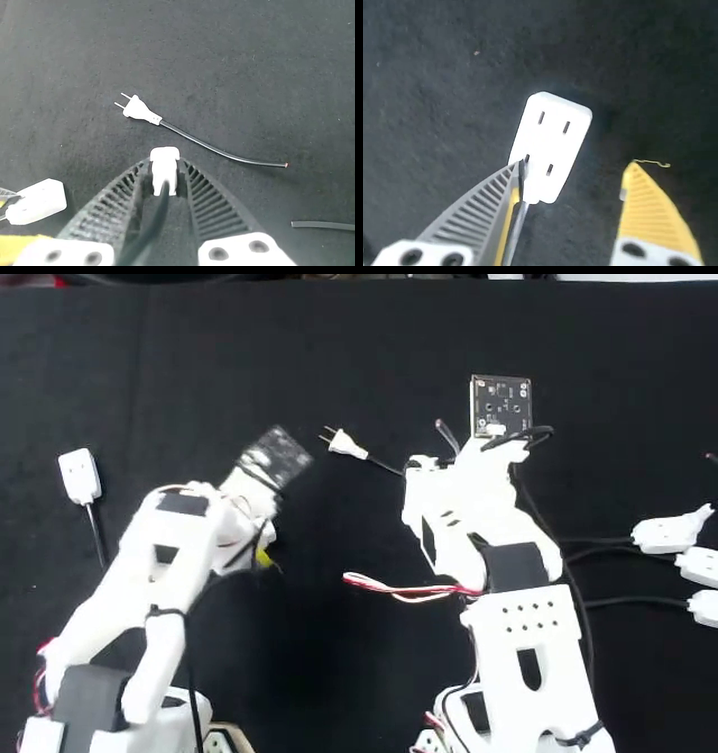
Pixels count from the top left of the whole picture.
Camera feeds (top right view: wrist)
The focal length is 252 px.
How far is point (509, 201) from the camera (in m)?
0.105
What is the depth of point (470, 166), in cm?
15.2
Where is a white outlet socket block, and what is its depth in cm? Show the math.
Pixel: (551, 141)
Edges: (525, 201), (564, 98)
Apparent size = sqrt((564 - 525)^2 + (201 - 98)^2) = 110 px
Physical size ≈ 5.5 cm
Distance = focal length * physical size / apparent size = 252 * 5.5 / 110 = 12.6 cm
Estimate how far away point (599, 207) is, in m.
0.141
